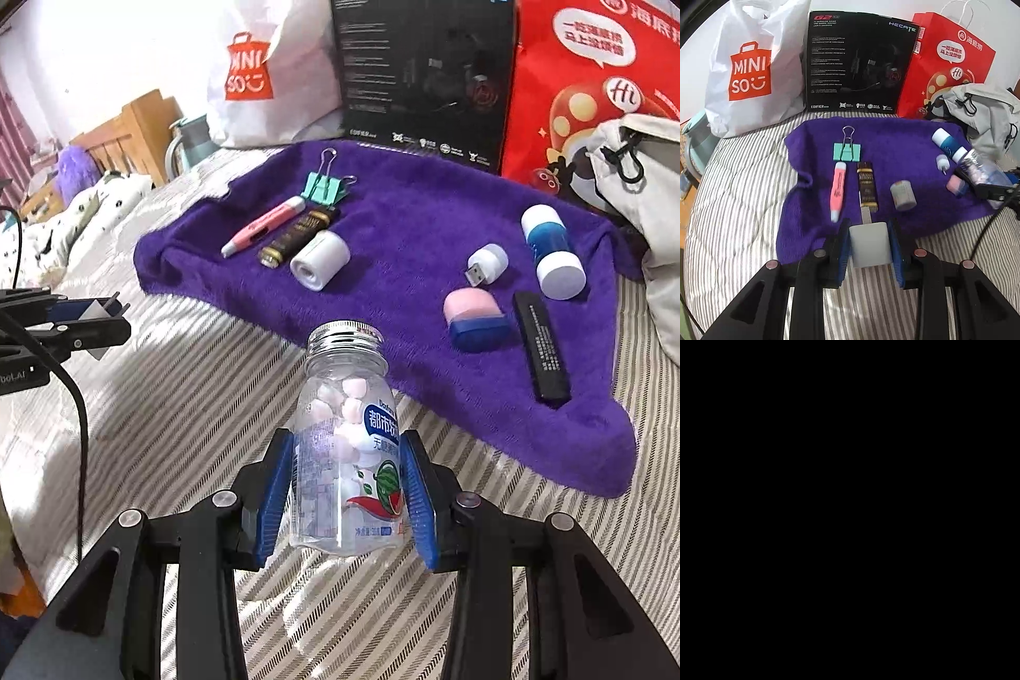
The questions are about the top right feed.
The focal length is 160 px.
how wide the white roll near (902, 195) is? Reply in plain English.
The width across the white roll near (902, 195) works out to 2.8 cm.
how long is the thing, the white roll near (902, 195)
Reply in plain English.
The longest visible dimension of the white roll near (902, 195) is 4.0 cm.
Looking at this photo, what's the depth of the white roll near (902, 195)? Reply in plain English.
The distance from the camera to the white roll near (902, 195) comes out to 19.8 cm.
